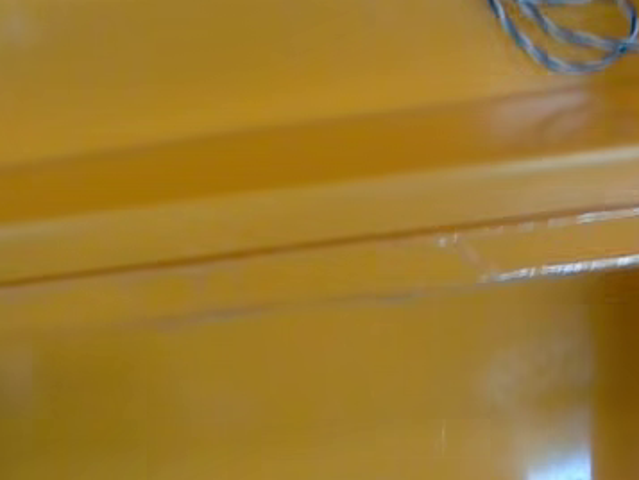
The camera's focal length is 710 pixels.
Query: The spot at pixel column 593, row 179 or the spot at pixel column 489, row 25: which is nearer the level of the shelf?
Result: It's the spot at pixel column 489, row 25.
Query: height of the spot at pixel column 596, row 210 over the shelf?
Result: Its height is 63 mm.
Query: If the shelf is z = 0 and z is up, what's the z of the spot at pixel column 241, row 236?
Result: Its height is 63 mm.
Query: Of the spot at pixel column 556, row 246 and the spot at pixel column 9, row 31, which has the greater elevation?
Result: It's the spot at pixel column 556, row 246.
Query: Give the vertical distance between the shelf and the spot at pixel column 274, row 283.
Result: Its height is 64 mm.
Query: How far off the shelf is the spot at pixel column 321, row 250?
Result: It's 64 mm up.
